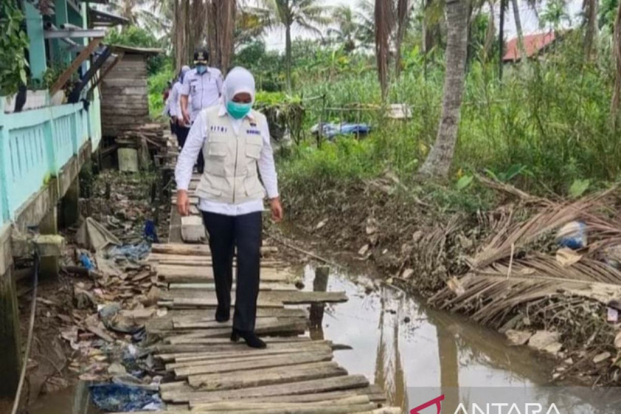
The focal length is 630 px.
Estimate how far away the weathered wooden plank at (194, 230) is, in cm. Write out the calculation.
Edges: (193, 214), (193, 243)
Actual span ≈ 27.9 cm
Apparent span = 243 - 214 = 29 px
Depth = focal length · actual span / apparent span = 630 · 27.9 / 29 = 606.1 cm
